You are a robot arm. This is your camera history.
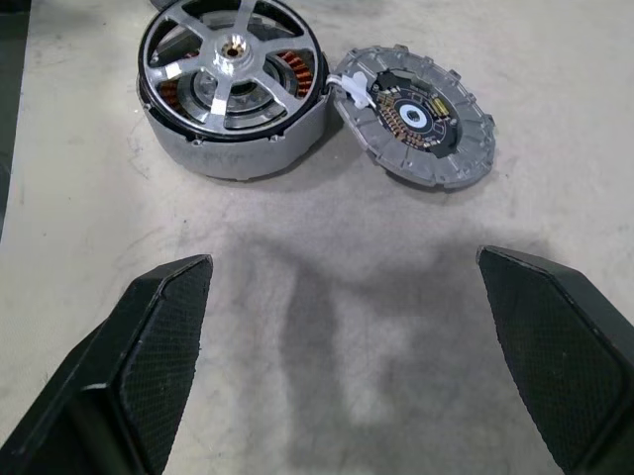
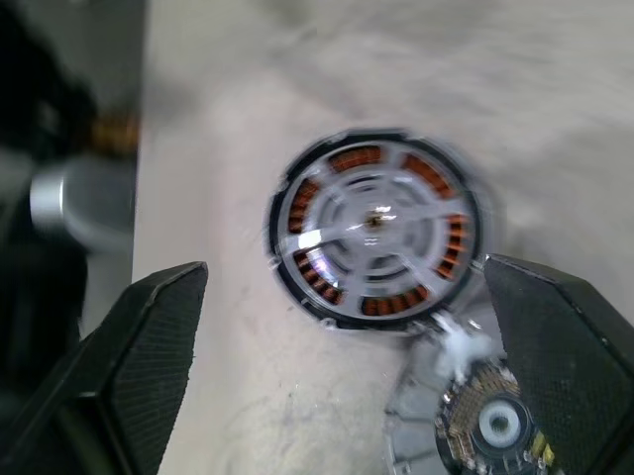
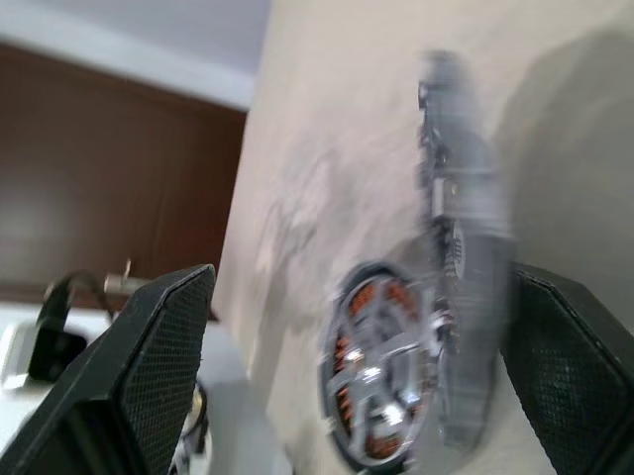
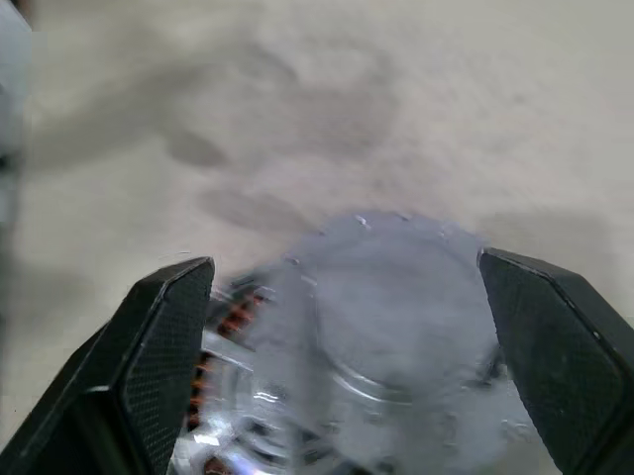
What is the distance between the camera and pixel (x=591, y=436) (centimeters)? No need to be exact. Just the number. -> 6
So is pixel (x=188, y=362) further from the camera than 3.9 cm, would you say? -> Yes
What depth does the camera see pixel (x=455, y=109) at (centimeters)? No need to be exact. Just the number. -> 21
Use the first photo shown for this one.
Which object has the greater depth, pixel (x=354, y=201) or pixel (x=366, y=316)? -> pixel (x=354, y=201)
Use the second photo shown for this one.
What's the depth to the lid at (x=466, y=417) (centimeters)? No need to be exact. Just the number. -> 13
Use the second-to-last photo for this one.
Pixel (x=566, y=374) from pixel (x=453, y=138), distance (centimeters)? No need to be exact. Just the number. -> 5
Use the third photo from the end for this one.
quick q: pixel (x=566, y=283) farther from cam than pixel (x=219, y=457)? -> No
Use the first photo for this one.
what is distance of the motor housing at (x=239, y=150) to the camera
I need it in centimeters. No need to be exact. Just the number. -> 17
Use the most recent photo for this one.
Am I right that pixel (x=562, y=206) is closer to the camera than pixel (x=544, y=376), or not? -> No
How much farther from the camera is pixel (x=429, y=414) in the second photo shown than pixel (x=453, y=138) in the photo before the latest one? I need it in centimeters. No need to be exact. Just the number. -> 5
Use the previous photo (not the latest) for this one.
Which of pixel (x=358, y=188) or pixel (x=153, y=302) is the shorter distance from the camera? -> pixel (x=153, y=302)
